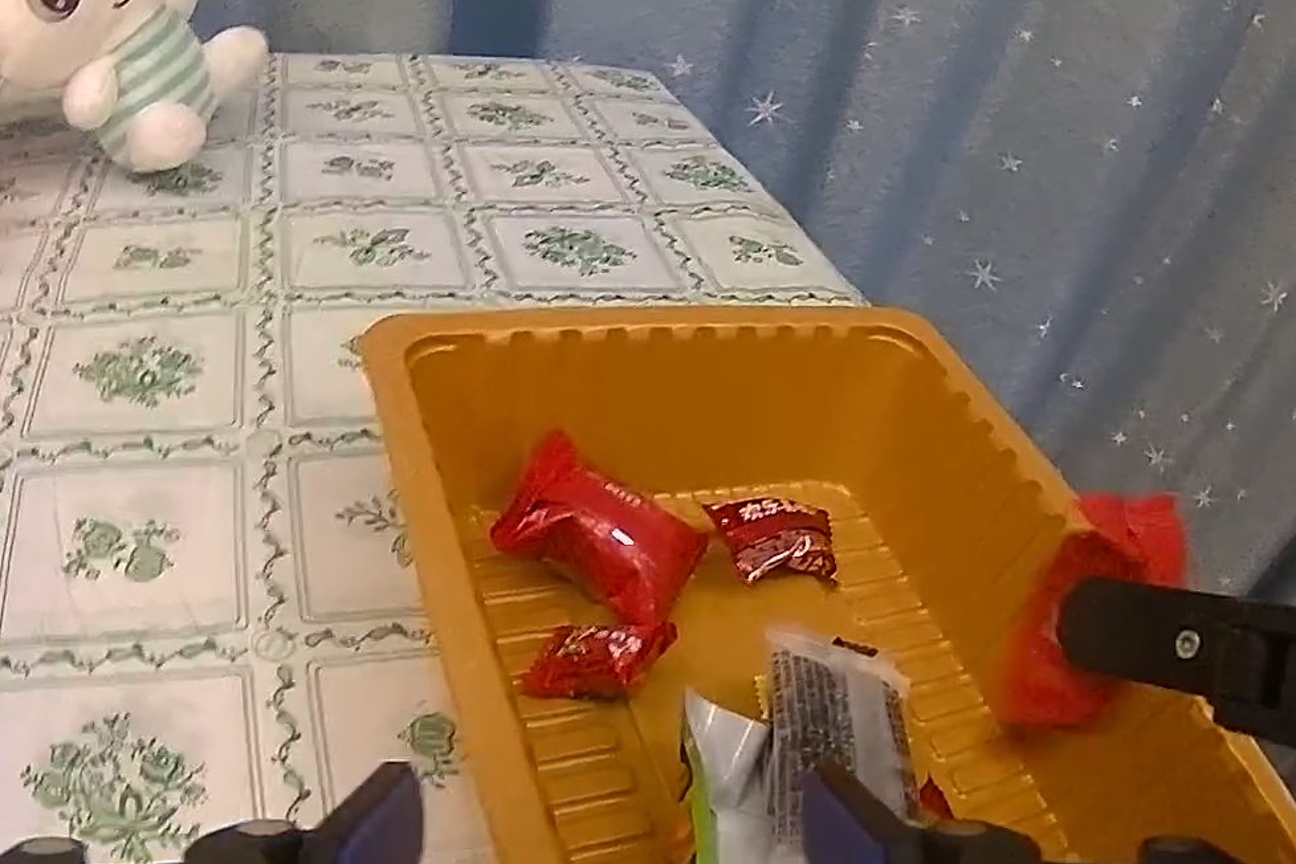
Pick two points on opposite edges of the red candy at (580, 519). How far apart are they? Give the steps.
Actual size ≈ 6.0 cm
Edges: (518, 483), (685, 581)
Size in the image = √((685 − 518)² + (581 − 483)²) = 194 px
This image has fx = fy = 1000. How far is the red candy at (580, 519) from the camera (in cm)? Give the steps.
Depth = focal length × actual size ÷ size in the image = 1000 × 6.0 ÷ 194 = 30.9 cm
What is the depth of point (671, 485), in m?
0.358
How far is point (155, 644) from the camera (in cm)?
27.0
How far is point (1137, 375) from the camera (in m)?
1.024
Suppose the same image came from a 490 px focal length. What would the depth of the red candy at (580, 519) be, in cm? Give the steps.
Depth = focal length × actual size ÷ size in the image = 490 × 6.0 ÷ 194 = 15.2 cm
